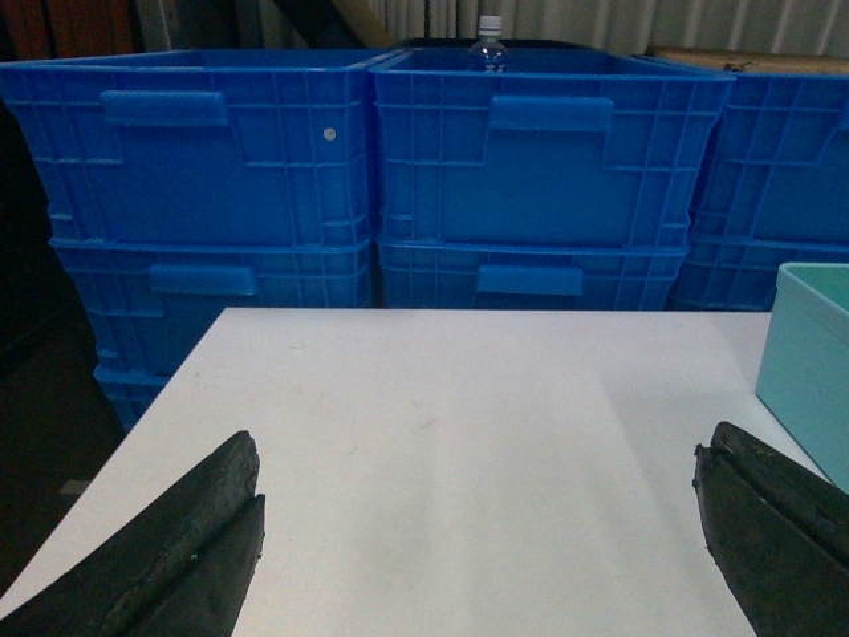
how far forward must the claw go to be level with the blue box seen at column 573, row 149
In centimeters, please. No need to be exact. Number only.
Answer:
43
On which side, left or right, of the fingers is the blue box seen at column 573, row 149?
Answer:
right
